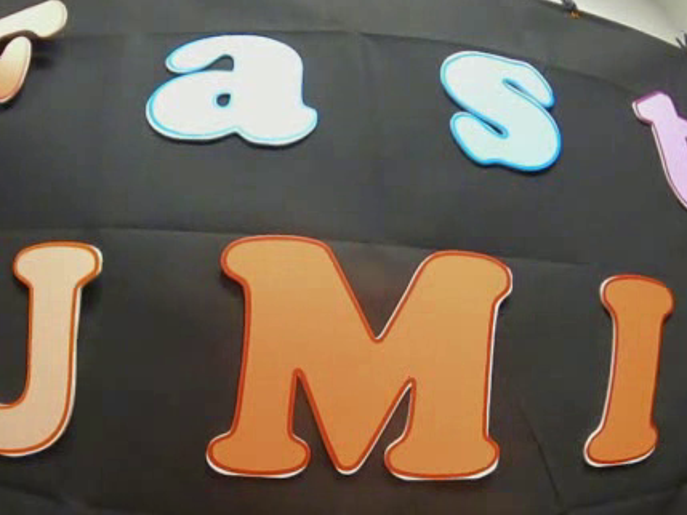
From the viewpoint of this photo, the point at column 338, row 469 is 23.4 in away.
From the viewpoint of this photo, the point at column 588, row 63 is 36.0 in away.
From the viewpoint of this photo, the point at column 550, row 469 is 22.8 in away.
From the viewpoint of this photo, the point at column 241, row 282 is 24.6 in away.
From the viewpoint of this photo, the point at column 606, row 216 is 29.4 in away.
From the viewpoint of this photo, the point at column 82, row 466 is 21.2 in away.
